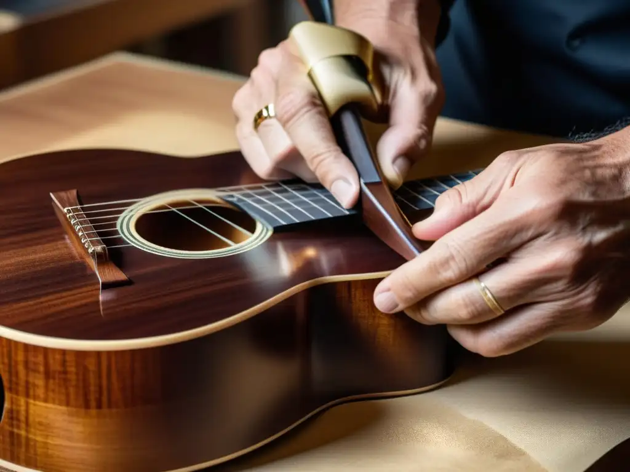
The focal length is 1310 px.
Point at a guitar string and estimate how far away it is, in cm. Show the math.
Location: (264, 186)
Edge pixels: (66, 208), (478, 171)
Apparent size = √((478 − 66)² + (208 − 171)²) = 414 px
Actual size ≈ 25.9 cm
Depth = focal length × actual size ÷ apparent size = 1310 × 25.9 ÷ 414 = 82.0 cm
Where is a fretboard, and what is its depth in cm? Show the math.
Location: (323, 203)
Edge pixels: (221, 197), (478, 173)
Apparent size = √((478 − 221)² + (197 − 173)²) = 258 px
Actual size ≈ 15.6 cm
Depth = focal length × actual size ÷ apparent size = 1310 × 15.6 ÷ 258 = 79.2 cm
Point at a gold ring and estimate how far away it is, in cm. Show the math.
Location: (489, 297)
Edge pixels: (474, 278), (501, 314)
Apparent size = √((501 − 474)² + (314 − 278)²) = 45 px
Actual size ≈ 2.3 cm
Depth = focal length × actual size ÷ apparent size = 1310 × 2.3 ÷ 45 = 67.0 cm
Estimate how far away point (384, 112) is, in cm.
84.7
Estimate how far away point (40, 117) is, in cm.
100.0
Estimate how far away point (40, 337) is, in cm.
63.2
